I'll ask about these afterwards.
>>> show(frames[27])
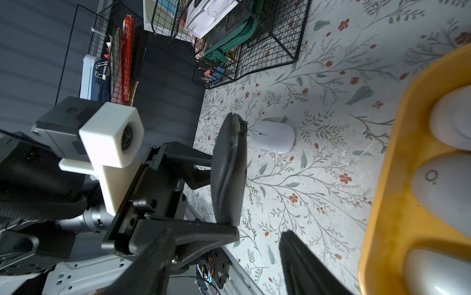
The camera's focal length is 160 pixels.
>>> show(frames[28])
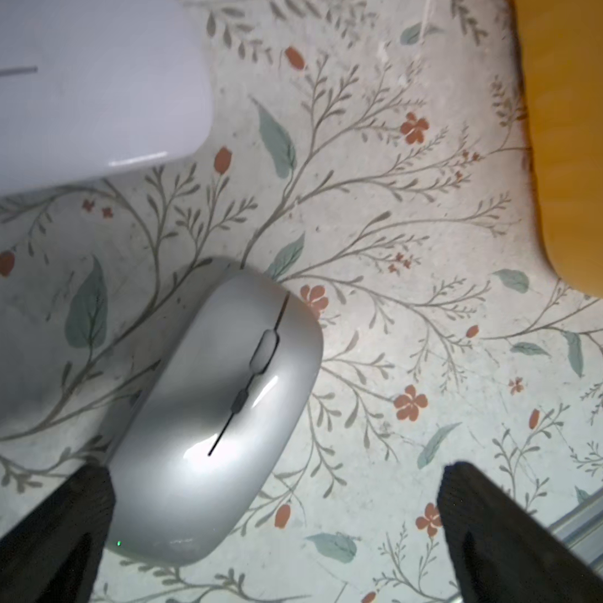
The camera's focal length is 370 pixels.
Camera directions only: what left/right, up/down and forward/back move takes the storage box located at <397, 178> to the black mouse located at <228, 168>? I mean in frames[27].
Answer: left 6.6 inches, up 0.6 inches, back 1.9 inches
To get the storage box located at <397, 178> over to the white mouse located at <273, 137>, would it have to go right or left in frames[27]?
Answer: left
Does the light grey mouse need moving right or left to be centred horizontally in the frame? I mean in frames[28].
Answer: right
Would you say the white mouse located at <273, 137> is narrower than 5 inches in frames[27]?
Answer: yes
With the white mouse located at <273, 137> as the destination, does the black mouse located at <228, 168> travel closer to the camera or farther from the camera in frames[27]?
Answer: farther
